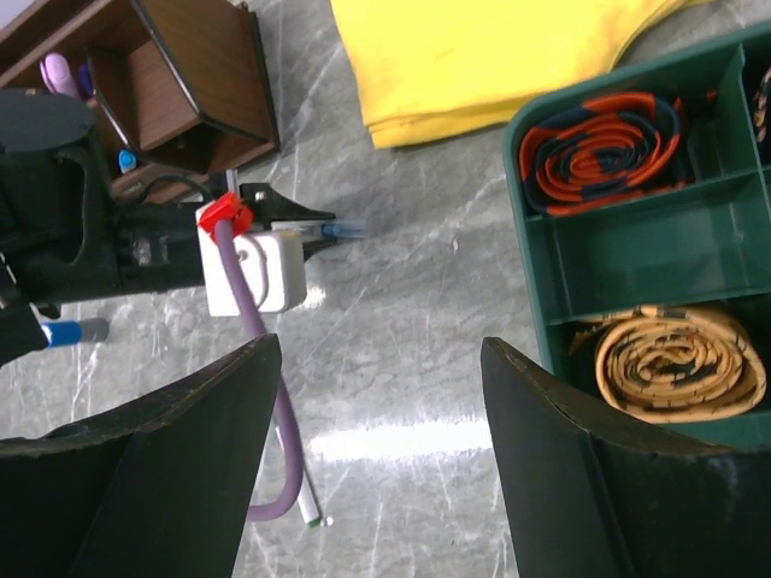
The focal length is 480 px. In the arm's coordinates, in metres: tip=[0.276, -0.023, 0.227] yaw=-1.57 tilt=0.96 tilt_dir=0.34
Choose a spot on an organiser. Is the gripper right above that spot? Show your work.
Organiser: pixel (193, 89)
Going straight down, the gripper lands at: (518, 313)
Offset right in the picture ≈ -0.214 m
Offset up in the picture ≈ 0.163 m
Picture right, in the arm's axes = (cos(yaw), sin(yaw)) = (cos(-1.57), sin(-1.57)) = (0.001, -1.000)
Picture up, in the arm's axes = (-sin(yaw), cos(yaw)) = (1.000, 0.001)
Move = offset right * picture right + offset up * picture up = -0.214 * (0.001, -1.000) + 0.163 * (1.000, 0.001) = (0.163, 0.214) m
Target = tip + move = (0.276, -0.023) + (0.163, 0.214) = (0.439, 0.191) m
Distance to move = sqrt(0.163^2 + 0.214^2) = 0.269 m
Lined up (within 0.02 m)? 0.269 >= 0.02, so no
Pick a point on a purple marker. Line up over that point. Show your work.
Purple marker: pixel (54, 74)
Going straight down, the gripper lands at: (518, 313)
Offset right in the picture ≈ -0.314 m
Offset up in the picture ≈ 0.178 m
Picture right, in the arm's axes = (cos(yaw), sin(yaw)) = (cos(-1.57), sin(-1.57)) = (0.001, -1.000)
Picture up, in the arm's axes = (-sin(yaw), cos(yaw)) = (1.000, 0.001)
Move = offset right * picture right + offset up * picture up = -0.314 * (0.001, -1.000) + 0.178 * (1.000, 0.001) = (0.178, 0.314) m
Target = tip + move = (0.276, -0.023) + (0.178, 0.314) = (0.454, 0.291) m
Distance to move = sqrt(0.178^2 + 0.314^2) = 0.361 m
Lined up before the move (within 0.02 m)? 0.361 >= 0.02, so no
